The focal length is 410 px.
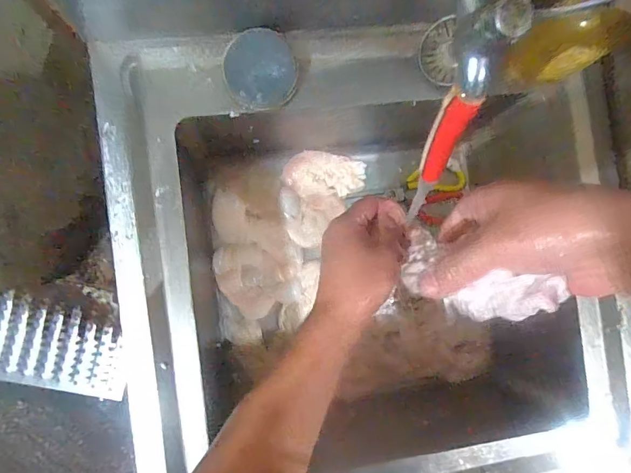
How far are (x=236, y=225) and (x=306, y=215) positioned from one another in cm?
11.1

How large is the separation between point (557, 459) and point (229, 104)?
0.566 metres

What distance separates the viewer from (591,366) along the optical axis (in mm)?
497

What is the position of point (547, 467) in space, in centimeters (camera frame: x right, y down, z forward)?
(26.8, 26.7, 47.8)

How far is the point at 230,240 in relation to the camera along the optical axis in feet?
2.090

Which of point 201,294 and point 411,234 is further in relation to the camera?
point 201,294

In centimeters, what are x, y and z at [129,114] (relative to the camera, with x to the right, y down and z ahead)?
(-19.8, -13.0, 44.1)

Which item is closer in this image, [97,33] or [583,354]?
[97,33]

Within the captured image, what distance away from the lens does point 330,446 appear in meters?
0.625

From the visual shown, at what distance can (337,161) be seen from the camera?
0.673 metres

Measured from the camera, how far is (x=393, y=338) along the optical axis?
667 mm

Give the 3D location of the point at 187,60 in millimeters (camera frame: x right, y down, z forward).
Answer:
(-139, -192, 451)

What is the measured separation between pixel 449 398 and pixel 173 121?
0.563m

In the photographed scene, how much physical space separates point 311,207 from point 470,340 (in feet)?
1.069

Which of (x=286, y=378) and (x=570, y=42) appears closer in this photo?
(x=286, y=378)

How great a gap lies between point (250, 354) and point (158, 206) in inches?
11.64

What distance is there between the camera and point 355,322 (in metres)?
0.365

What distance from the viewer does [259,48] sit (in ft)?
1.582

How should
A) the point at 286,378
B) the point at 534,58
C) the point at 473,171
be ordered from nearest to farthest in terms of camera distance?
the point at 286,378
the point at 534,58
the point at 473,171

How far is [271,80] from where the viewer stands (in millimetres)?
500

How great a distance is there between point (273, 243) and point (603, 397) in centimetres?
47.4

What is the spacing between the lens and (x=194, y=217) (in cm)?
61.0

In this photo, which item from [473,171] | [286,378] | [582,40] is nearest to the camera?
[286,378]
